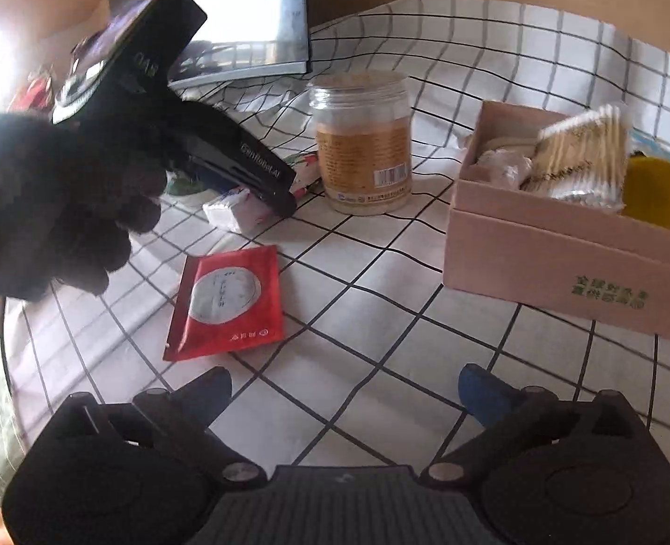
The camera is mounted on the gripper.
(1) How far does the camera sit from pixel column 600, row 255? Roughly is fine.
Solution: 13 cm.
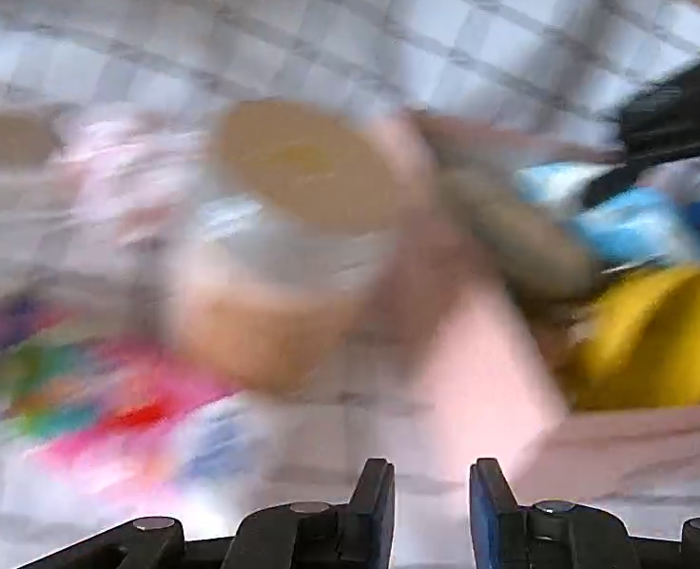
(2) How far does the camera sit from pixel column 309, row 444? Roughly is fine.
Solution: 28 cm.
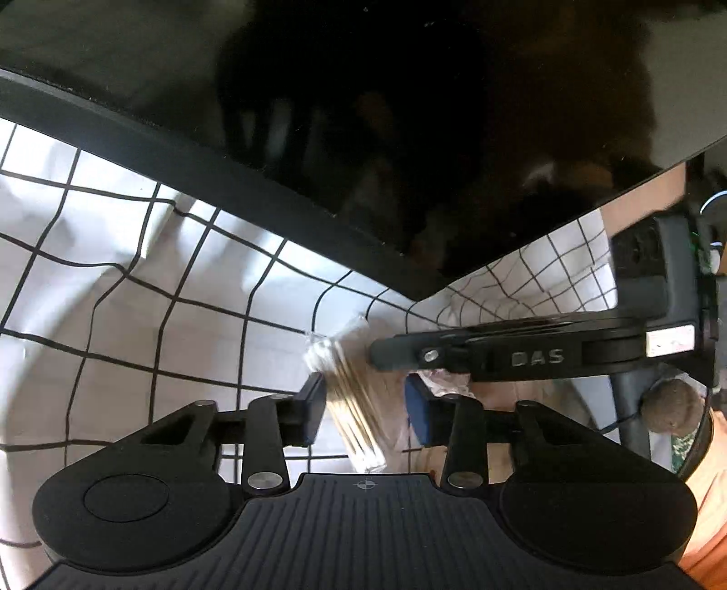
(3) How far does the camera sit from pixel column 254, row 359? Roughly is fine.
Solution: 17 cm.
